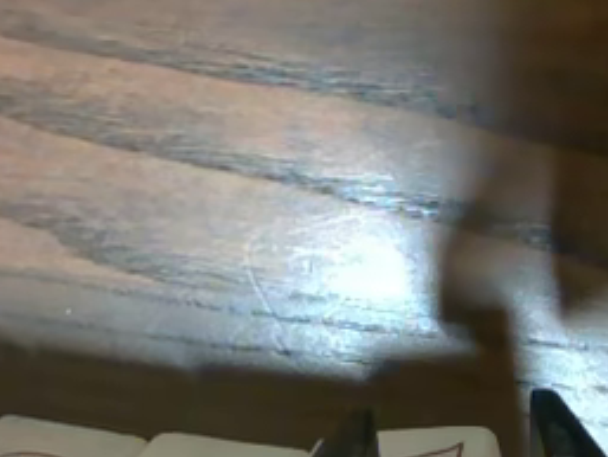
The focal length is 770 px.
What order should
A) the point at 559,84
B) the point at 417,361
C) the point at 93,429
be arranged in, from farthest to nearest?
1. the point at 93,429
2. the point at 417,361
3. the point at 559,84

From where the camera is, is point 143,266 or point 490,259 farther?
point 143,266

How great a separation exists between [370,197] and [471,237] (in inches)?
0.61

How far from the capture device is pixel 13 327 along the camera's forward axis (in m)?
0.141

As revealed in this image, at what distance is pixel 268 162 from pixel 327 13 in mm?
23

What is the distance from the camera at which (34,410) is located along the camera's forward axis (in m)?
0.146

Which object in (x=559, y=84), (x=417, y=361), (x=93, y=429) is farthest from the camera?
(x=93, y=429)

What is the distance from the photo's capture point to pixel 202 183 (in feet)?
0.388

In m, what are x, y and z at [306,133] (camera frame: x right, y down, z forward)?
(0.001, -0.013, 0.110)

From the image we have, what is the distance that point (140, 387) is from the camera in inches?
5.35

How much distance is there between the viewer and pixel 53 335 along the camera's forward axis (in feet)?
0.454

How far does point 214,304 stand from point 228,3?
4.6 cm

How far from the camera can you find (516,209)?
4.03 inches

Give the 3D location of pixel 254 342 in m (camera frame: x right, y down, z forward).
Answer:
(-0.007, 0.018, 0.125)

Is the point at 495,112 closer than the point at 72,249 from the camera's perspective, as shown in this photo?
Yes

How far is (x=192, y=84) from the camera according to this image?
0.371 feet

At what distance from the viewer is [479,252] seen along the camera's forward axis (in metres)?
0.107

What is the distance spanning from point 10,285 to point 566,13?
0.328ft

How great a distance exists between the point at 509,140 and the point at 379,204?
0.021m

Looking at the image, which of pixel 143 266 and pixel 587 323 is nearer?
pixel 587 323

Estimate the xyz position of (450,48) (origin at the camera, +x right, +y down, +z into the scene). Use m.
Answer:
(0.019, -0.024, 0.098)

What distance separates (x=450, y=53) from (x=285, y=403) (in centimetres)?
6.2

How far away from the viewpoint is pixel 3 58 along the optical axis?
123 millimetres
